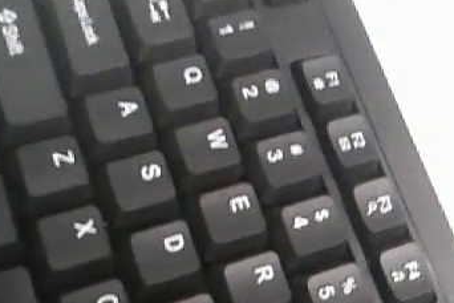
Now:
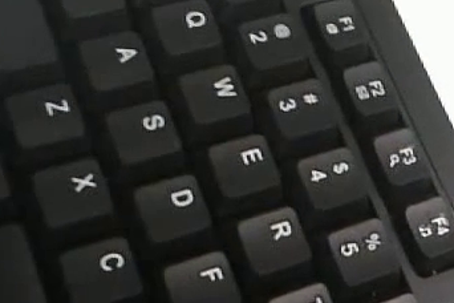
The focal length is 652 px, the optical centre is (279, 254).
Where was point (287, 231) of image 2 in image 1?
[269, 275]
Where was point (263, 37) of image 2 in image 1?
[254, 92]
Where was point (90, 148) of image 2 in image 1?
[92, 196]
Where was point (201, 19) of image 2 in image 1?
[197, 75]
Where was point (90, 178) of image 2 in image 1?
[91, 224]
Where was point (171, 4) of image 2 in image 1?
[171, 61]
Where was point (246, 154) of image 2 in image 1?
[234, 202]
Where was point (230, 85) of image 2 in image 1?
[222, 137]
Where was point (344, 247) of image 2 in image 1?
[322, 290]
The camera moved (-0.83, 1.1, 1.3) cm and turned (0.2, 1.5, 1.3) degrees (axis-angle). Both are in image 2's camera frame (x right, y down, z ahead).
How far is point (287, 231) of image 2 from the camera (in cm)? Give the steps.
Same point in image 1: (269, 275)
Lens distortion: small
With the camera's turn undone = (269, 275) rotated by (-0.2, -1.5, -1.3) degrees = (252, 278)
Disparity in y = 278 - 231 = 47 px
Pixels from centre = 278 - 254 = 24 px
Depth = (focal length * move down - pixels from centre * move ahead) / disparity = (652 * 1.1 - 24 * 1.3) / 47 = (717.2 - 31.2) / 47 = 686 / 47 = 14.6 cm
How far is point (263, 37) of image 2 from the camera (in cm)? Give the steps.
Same point in image 1: (254, 92)
Lens distortion: small
With the camera's turn undone = (254, 92) rotated by (-0.2, -1.5, -1.3) degrees = (233, 95)
Disparity in y = 95 - 37 = 58 px
Pixels from centre = 95 - 254 = -159 px
Depth = (focal length * move down - pixels from centre * move ahead) / disparity = (652 * 1.1 - (-159) * 1.3) / 58 = (717.2 - (-206.7)) / 58 = 923.9 / 58 = 15.9 cm
